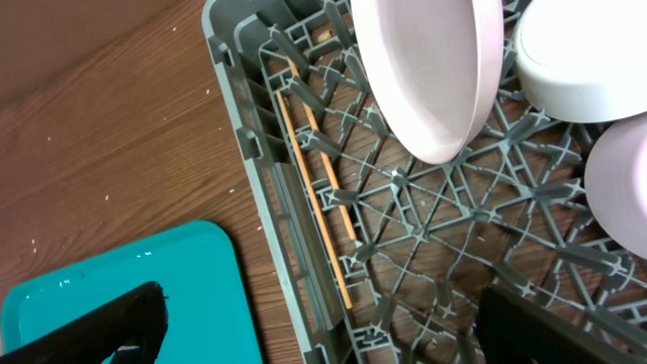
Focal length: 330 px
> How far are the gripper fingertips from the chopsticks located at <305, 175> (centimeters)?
25.4
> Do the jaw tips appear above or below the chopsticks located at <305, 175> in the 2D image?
below
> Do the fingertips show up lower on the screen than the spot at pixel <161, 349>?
no
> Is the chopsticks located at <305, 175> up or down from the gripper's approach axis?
down
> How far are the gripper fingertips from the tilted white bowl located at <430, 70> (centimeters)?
19.8
